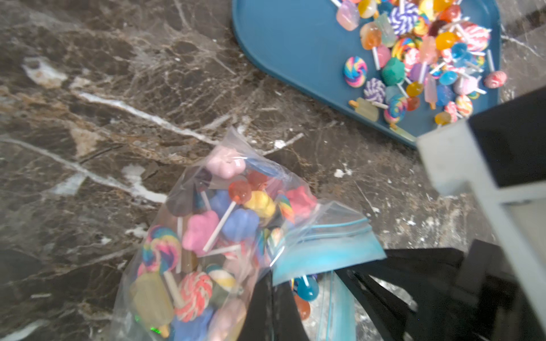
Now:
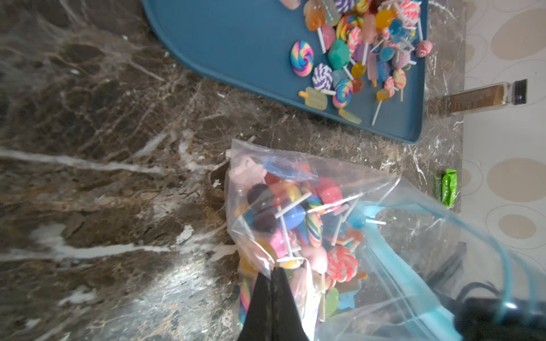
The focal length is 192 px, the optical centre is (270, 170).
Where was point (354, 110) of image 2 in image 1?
[408, 128]
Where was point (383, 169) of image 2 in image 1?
[442, 201]
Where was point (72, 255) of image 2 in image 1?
[144, 195]
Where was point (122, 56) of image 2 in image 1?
[209, 52]
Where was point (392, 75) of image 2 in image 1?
[454, 101]
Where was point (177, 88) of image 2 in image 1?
[244, 82]
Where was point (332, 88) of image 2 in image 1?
[384, 102]
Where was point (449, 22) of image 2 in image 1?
[530, 58]
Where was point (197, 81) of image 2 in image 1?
[260, 79]
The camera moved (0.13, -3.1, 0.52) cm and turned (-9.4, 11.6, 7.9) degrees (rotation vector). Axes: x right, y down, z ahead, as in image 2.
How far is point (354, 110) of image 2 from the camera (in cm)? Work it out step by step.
Match in image 1: (408, 128)
Lens distortion: small
Corrected for the turn = (408, 128) rotated by (9.4, -11.6, -7.9) degrees = (353, 85)
Shift in y = 85 − 110 = -25 px
Pixels from centre = 85 − 170 = -85 px
Depth = (focal length × move down − pixels from centre × move ahead) ÷ shift = (192 × (-3.1) − (-85) × 0.52) ÷ (-25) = (-595.2 − (-44.2)) ÷ (-25) = -551 ÷ (-25) = 22.0 cm
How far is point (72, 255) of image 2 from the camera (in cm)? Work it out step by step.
Match in image 1: (144, 195)
Lens distortion: small
Corrected for the turn = (144, 195) rotated by (9.4, -11.6, -7.9) degrees = (85, 188)
Shift in y = 188 − 255 = -67 px
Pixels from centre = 188 − 170 = 18 px
Depth = (focal length × move down − pixels from centre × move ahead) ÷ shift = (192 × (-3.1) − 18 × 0.52) ÷ (-67) = (-595.2 − 9.36) ÷ (-67) = -604.56 ÷ (-67) = 9.0 cm
